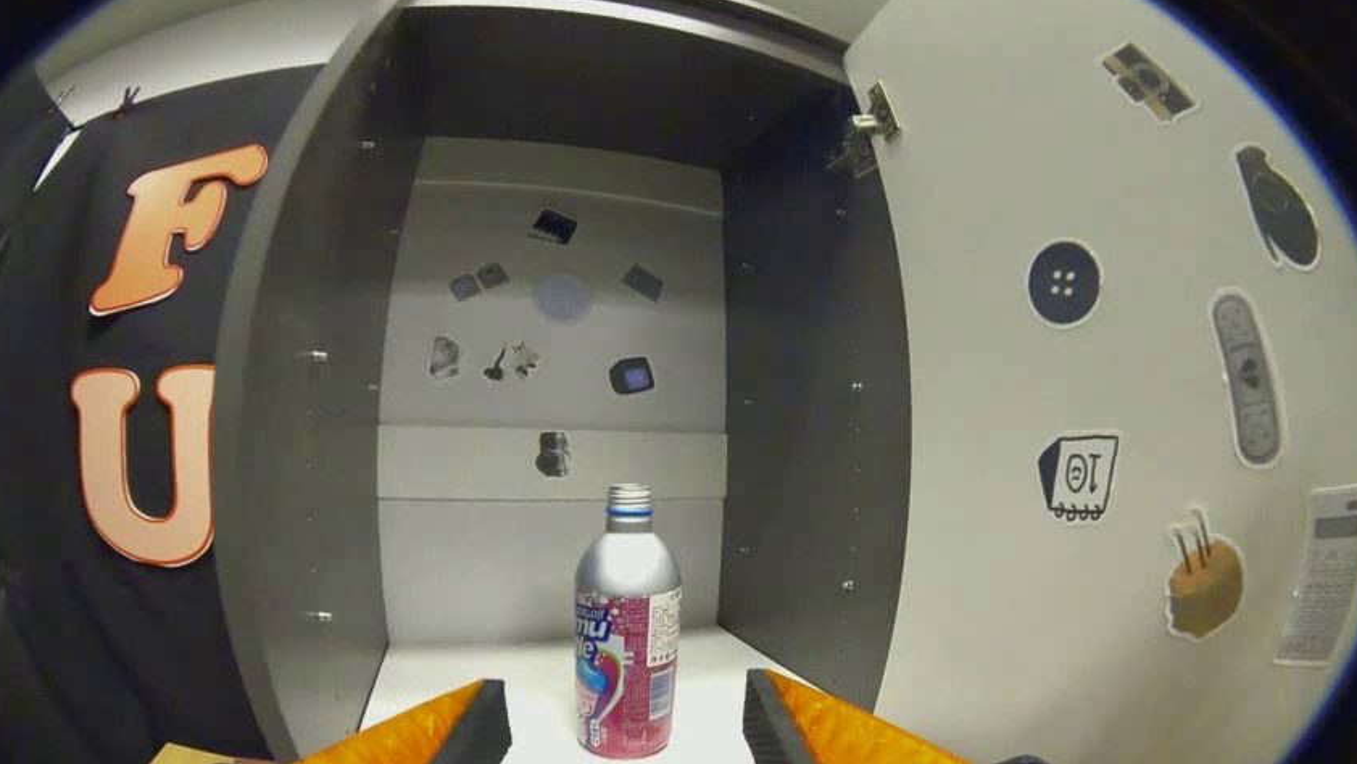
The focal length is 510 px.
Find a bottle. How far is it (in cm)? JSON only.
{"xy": [624, 590], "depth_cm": 26.1}
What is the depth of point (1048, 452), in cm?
17.9
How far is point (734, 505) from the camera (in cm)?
49.4
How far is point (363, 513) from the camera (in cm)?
36.6
